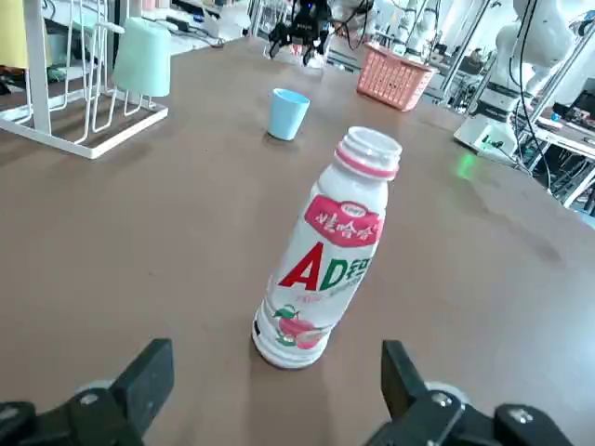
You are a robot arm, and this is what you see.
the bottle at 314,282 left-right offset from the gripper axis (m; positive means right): 0.017
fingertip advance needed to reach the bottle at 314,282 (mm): 97
